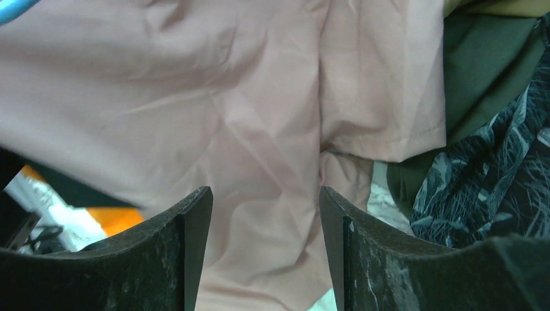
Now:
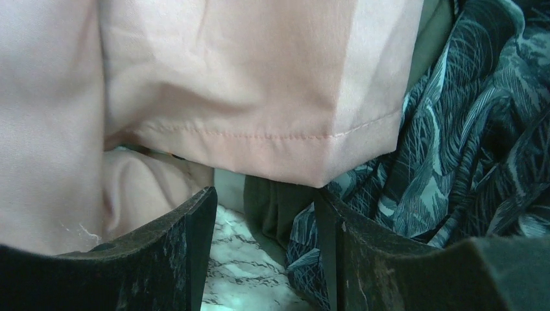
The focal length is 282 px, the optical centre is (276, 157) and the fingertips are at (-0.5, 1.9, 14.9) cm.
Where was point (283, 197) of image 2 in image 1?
[407, 177]
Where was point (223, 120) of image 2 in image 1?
[370, 135]
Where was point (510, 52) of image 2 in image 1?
out of view
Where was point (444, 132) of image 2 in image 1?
[532, 145]
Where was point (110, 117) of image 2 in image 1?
[322, 136]
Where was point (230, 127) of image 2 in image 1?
[373, 138]
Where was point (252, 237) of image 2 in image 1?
[395, 204]
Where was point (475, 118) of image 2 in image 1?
out of view
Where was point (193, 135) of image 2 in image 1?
[357, 143]
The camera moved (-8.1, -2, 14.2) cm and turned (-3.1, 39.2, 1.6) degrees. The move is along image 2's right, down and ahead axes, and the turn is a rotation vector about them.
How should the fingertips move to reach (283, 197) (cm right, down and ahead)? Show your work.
Same point in image 1: (407, 177)
Lens distortion: small
Without the rotation = (407, 177) rotated by (3.1, -39.2, -1.6) degrees = (204, 160)
Disparity in x = 204 - 283 = -79 px
Pixels from centre = 204 - 276 = -72 px
Depth = (focal length * move right - pixels from centre * move ahead) / disparity = (282 * (-8.1) - (-72) * 14.2) / (-79) = (-2284.2 - (-1022.4)) / (-79) = -1261.8 / (-79) = 16.0 cm
Right of the camera = (x - centre x) * depth / focal length = (283 - 276) * 16.0 / 282 = 0.4 cm
Down from the camera = (y - centre y) * depth / focal length = (197 - 157) * 16.0 / 282 = 2.3 cm
From the fingertips = (right, down, depth) - fingertips = (0.4, 2.3, 16.0) - (-0.5, 1.9, 14.9) = (0.9, 0.4, 1.1) cm
Between the fingers? maybe
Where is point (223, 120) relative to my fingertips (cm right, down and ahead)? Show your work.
Same point in image 1: (370, 135)
Lens distortion: small
Without the rotation = (370, 135) rotated by (3.1, -39.2, -1.6) degrees = (168, 119)
Disparity in x = 168 - 223 = -55 px
Pixels from centre = 168 - 276 = -108 px
Depth = (focal length * move right - pixels from centre * move ahead) / disparity = (282 * (-8.1) - (-108) * 14.2) / (-55) = (-2284.2 - (-1533.6)) / (-55) = -750.6 / (-55) = 13.6 cm
Right of the camera = (x - centre x) * depth / focal length = (223 - 276) * 13.6 / 282 = -2.6 cm
Down from the camera = (y - centre y) * depth / focal length = (120 - 157) * 13.6 / 282 = -1.8 cm
From the fingertips = (right, down, depth) - fingertips = (-2.6, -1.8, 13.6) - (-0.5, 1.9, 14.9) = (-2.1, -3.7, -1.3) cm
Between the fingers? no
